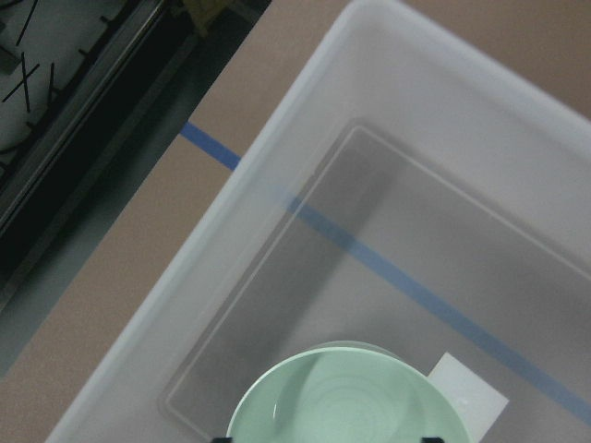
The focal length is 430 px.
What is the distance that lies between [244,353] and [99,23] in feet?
3.49

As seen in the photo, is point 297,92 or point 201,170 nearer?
point 297,92

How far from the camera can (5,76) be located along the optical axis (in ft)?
3.43

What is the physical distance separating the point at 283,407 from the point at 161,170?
0.17 m

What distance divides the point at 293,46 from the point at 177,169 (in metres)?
0.11

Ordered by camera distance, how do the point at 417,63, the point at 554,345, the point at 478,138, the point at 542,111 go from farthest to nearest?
the point at 554,345, the point at 478,138, the point at 417,63, the point at 542,111

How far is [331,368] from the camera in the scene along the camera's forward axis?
0.25m

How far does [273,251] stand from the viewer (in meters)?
0.27

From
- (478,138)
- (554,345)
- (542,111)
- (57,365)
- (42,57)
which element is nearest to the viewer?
(542,111)

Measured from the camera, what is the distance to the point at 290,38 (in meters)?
0.28

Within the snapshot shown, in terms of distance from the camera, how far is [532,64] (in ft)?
0.87

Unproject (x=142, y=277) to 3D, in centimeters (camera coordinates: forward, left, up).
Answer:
(27.0, 9.6, -3.4)

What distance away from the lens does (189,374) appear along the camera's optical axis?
0.859 feet

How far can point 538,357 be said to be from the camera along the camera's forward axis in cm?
24.8

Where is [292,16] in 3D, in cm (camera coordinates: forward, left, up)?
(28.0, 0.2, 13.6)

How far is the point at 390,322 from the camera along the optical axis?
0.841 feet

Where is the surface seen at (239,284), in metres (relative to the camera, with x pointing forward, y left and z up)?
(0.265, 0.035, -0.037)

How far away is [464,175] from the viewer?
25.7 cm

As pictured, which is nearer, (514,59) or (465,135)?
(465,135)

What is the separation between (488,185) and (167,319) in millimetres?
192

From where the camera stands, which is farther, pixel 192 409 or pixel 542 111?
pixel 192 409

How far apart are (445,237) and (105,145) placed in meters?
1.09

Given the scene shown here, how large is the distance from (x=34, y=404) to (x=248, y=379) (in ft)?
0.45
